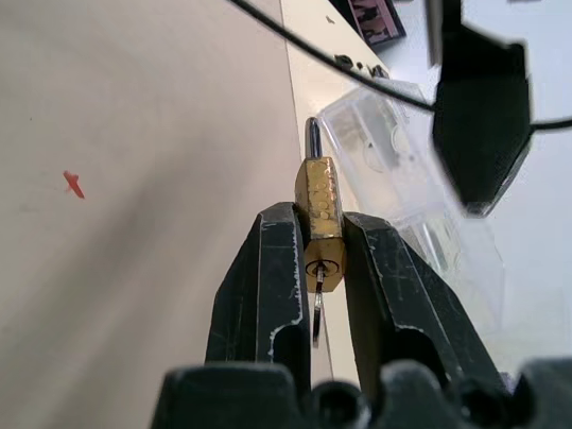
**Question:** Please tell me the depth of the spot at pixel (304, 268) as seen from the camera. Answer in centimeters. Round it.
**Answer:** 7

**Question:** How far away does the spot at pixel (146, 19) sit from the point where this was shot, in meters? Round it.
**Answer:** 0.31

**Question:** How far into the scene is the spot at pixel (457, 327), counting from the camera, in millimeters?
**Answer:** 63

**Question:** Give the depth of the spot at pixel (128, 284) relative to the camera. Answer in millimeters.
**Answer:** 216

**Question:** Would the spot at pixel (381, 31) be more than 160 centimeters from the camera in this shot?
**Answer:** No

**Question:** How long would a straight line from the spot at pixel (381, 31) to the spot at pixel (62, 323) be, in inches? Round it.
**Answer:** 37

